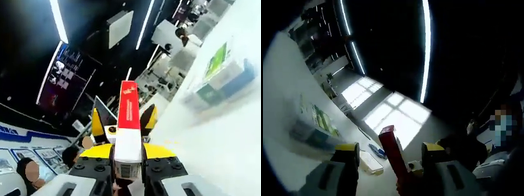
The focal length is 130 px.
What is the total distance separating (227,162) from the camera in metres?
0.130

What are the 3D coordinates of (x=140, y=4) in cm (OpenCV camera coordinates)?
(29.8, -273.7, 322.3)

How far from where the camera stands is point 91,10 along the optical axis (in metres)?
2.245

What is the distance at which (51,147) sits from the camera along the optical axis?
106.39 inches

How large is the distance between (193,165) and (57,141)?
4069 mm

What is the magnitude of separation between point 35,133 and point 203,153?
3.437 m

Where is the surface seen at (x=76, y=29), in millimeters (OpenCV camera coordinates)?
(-1118, -1374, 2323)

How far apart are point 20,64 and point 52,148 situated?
2.074 meters

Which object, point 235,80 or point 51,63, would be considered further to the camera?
point 51,63

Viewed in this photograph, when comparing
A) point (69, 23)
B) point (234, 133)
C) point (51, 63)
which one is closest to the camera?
point (234, 133)

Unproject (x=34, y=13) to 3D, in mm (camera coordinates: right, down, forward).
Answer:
(-1423, -1201, 1288)

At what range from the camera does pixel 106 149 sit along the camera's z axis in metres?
0.103

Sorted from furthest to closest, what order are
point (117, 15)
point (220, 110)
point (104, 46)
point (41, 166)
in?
point (104, 46) > point (117, 15) > point (41, 166) > point (220, 110)

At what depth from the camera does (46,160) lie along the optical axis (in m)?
1.997

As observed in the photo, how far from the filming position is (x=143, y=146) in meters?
0.112

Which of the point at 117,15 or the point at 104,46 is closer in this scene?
the point at 117,15

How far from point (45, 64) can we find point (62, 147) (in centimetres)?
245.6

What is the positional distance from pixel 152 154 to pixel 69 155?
1.630 m

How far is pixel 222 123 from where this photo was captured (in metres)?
0.198

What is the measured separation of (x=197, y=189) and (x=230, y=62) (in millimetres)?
205

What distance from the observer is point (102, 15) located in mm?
2583

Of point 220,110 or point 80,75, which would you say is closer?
point 220,110

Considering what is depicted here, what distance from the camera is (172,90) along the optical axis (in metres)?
3.626
